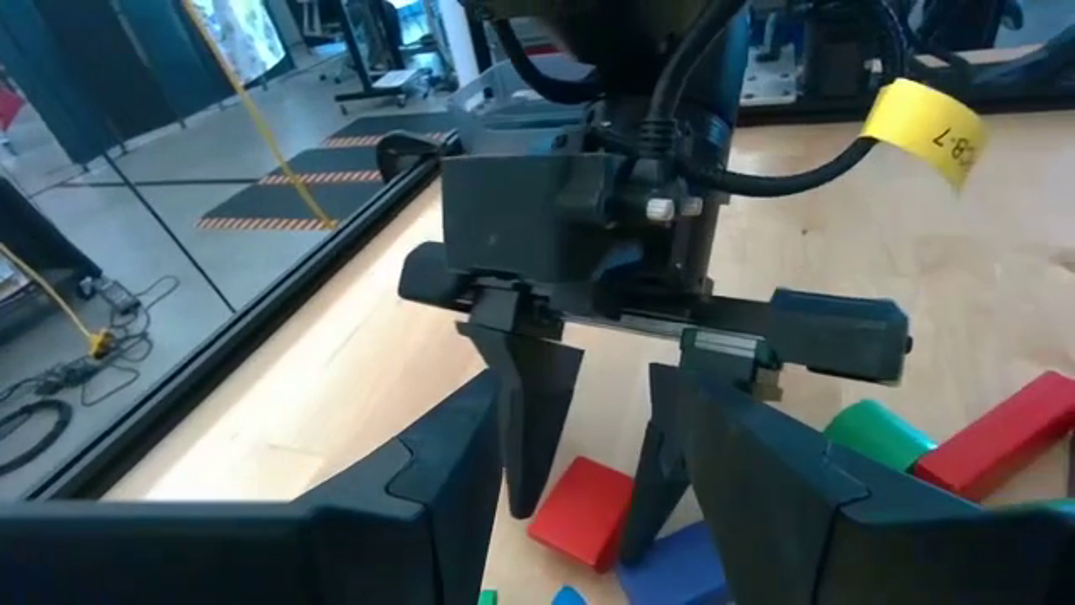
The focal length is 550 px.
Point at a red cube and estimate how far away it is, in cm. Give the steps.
Location: (580, 518)
Endpoints: (566, 554), (609, 470)
Apparent span = √((609 - 566)² + (554 - 470)²) = 94 px
Actual span ≈ 3.6 cm
Depth = focal length · actual span / apparent span = 550 · 3.6 / 94 = 21.1 cm
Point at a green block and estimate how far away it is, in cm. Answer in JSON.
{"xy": [867, 429], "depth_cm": 20.9}
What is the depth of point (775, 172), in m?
0.429
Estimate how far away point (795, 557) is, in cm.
6.7
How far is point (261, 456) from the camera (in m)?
0.283
